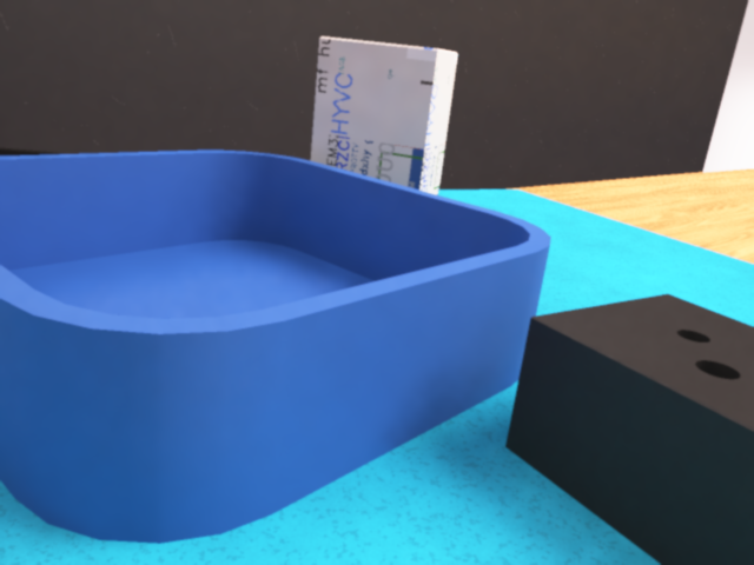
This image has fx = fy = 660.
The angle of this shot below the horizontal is 19 deg.
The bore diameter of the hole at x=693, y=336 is 9 millimetres.
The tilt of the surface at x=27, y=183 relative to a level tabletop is 90 deg.
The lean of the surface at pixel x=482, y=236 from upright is 0 deg.
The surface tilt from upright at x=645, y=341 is 90 deg.
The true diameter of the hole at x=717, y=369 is 10 millimetres.
